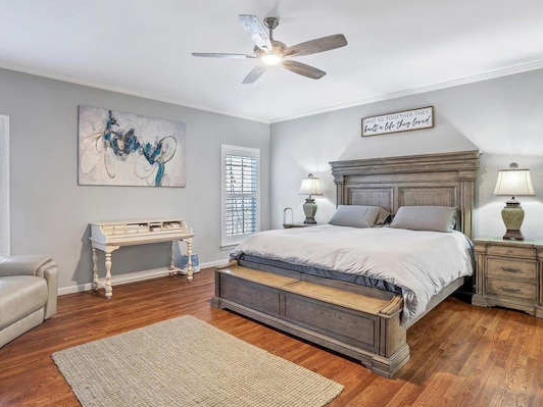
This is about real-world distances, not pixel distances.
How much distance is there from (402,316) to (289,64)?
2309mm

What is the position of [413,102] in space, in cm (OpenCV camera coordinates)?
(200, -142, 448)

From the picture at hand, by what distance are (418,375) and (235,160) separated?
454cm

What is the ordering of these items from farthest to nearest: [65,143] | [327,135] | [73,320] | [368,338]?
[327,135] > [65,143] > [73,320] > [368,338]

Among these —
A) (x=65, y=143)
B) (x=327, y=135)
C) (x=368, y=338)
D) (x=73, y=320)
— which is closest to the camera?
(x=368, y=338)

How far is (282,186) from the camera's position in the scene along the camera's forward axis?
6288mm

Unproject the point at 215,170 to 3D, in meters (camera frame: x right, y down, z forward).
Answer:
(-0.94, -0.56, 5.63)

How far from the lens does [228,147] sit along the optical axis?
5.78 m

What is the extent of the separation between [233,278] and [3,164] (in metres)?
2.88

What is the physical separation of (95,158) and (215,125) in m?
1.99

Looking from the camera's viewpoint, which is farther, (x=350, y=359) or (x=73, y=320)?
(x=73, y=320)

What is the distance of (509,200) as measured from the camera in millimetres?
3732

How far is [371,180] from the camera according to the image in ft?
15.8

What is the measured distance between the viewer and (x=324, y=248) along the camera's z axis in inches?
115

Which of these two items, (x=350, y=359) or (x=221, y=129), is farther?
(x=221, y=129)

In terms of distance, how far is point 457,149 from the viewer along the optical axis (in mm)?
4085

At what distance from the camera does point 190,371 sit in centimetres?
229

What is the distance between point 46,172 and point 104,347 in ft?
8.02

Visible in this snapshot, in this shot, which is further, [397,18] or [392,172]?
[392,172]

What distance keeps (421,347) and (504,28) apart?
2849mm

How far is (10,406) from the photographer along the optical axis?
197 centimetres

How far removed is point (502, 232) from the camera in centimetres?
376

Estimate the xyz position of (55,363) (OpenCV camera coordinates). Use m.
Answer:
(-1.57, 1.16, 2.44)
